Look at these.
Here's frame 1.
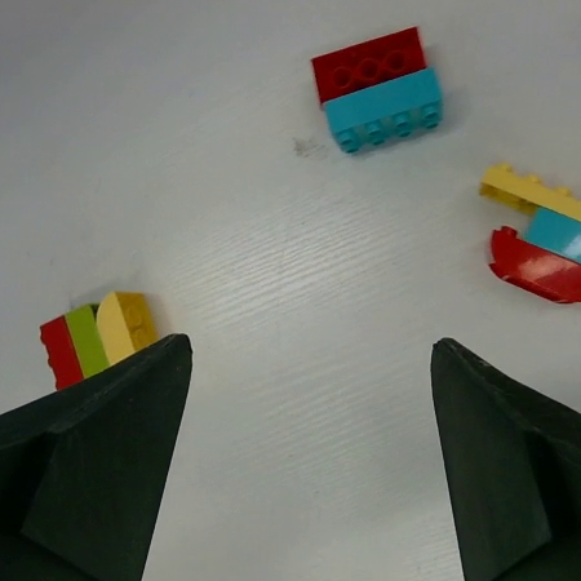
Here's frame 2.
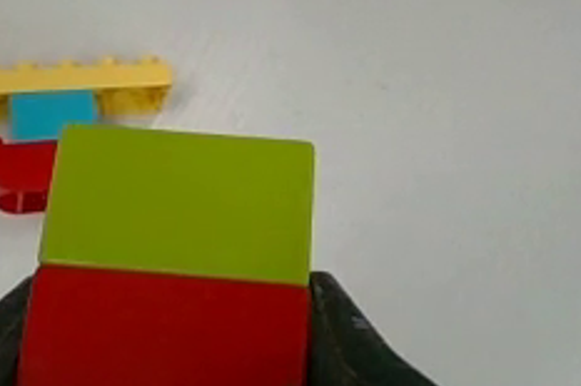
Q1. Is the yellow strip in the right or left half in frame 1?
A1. right

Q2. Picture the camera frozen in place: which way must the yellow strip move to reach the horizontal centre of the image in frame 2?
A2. right

